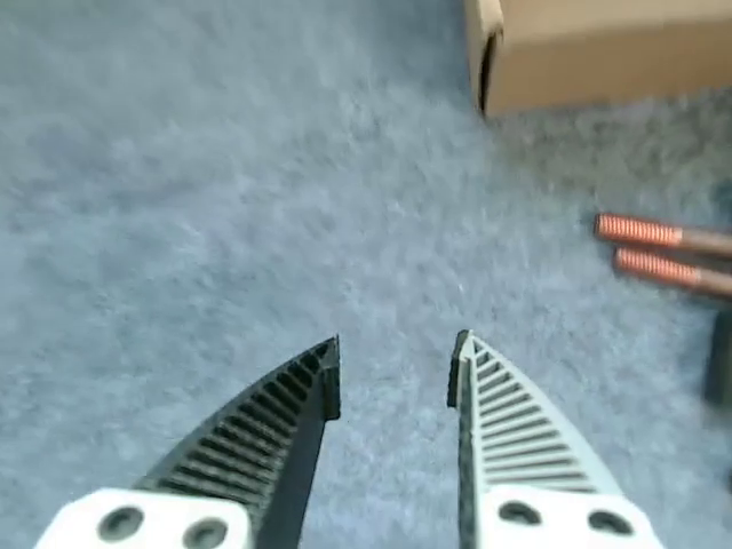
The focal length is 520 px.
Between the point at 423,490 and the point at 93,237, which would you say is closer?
the point at 423,490

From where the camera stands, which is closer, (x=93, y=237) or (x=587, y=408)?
(x=587, y=408)

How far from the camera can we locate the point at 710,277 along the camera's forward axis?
184mm

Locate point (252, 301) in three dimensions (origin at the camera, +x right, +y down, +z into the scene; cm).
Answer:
(-4.9, 1.2, 22.2)

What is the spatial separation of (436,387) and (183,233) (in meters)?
0.128

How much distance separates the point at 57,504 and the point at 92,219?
0.130 metres

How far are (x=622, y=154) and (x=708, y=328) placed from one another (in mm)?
72

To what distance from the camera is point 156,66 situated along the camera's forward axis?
23.7cm

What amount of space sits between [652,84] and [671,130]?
0.069 ft

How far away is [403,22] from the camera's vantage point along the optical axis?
21.9 centimetres

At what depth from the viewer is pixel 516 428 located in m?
0.092

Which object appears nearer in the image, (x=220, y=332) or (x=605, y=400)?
(x=605, y=400)

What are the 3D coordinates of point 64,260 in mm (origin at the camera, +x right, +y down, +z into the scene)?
(-138, -6, 237)

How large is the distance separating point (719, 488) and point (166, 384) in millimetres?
222

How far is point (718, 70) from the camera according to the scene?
18.1 cm

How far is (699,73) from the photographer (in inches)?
7.20

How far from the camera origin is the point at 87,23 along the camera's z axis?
0.245m

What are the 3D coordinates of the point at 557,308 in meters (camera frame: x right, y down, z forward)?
(0.075, 0.013, 0.200)

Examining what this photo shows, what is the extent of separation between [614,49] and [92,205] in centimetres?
22.0

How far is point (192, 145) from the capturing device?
0.231m

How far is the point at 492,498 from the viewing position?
7.5cm
